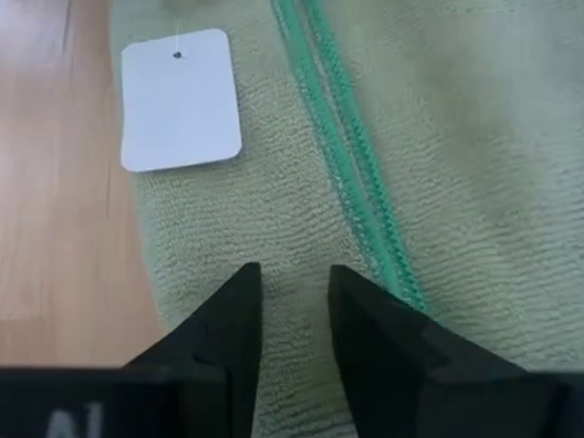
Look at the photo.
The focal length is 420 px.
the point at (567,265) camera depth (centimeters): 11
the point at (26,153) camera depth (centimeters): 16
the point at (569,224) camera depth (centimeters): 11
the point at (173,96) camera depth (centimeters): 14
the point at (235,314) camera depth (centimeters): 8
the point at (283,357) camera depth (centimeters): 11
